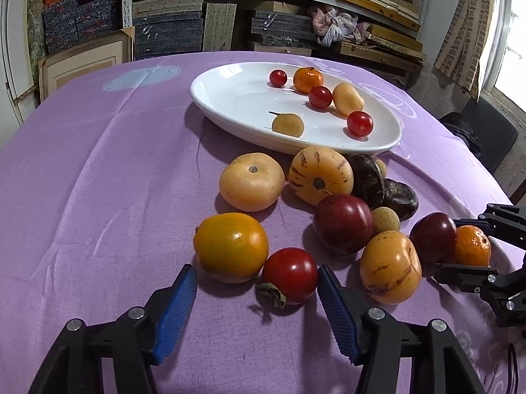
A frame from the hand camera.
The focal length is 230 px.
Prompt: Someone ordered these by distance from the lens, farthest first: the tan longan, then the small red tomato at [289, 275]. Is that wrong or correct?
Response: Correct

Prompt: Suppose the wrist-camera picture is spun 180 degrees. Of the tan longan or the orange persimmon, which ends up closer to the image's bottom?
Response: The tan longan

